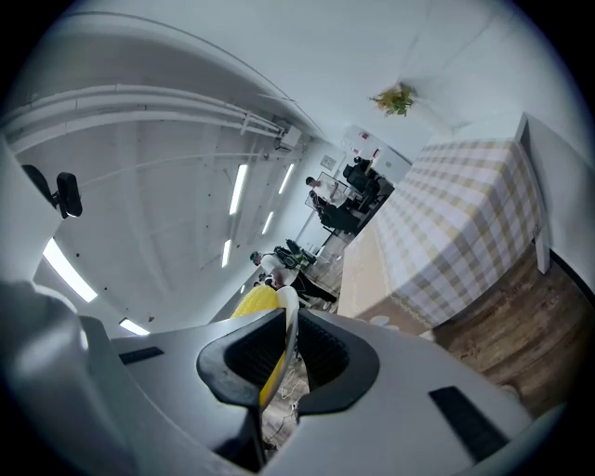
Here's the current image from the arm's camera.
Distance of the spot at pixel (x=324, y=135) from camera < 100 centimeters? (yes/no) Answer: No.
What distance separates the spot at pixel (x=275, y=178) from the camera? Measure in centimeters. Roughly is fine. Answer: Approximately 499 centimeters.
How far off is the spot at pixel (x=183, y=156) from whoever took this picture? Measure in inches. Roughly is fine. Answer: Approximately 57 inches.
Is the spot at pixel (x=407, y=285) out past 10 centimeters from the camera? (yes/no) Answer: Yes.
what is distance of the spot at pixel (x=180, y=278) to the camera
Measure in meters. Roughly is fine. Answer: Approximately 3.61 meters.
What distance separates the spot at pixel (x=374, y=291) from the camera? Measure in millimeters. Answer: Approximately 415 millimeters.
